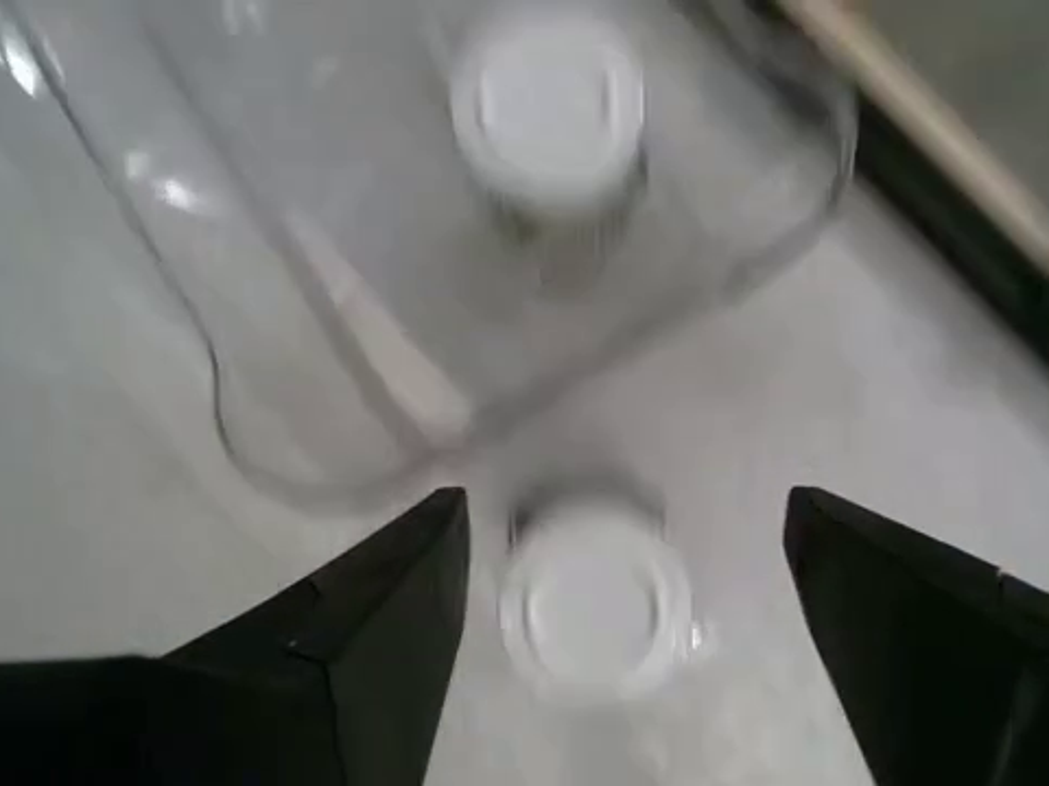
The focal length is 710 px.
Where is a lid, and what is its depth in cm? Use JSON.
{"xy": [545, 79], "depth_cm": 16.0}
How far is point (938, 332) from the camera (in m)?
0.272
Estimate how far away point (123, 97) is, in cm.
26.9
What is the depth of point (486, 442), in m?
0.268
